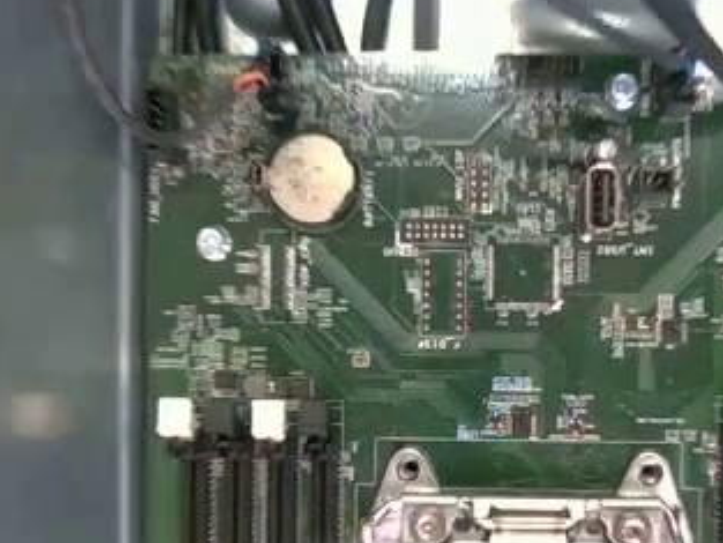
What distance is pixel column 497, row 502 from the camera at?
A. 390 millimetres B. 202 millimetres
B
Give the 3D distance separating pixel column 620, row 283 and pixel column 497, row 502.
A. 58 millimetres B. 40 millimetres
A
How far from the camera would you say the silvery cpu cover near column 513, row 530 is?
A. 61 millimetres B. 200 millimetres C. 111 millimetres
B
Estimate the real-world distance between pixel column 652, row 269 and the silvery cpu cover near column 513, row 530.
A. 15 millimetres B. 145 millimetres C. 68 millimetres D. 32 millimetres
C
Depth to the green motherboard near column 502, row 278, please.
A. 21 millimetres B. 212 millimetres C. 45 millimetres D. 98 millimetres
B
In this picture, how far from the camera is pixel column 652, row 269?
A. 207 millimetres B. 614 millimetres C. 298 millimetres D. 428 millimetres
A
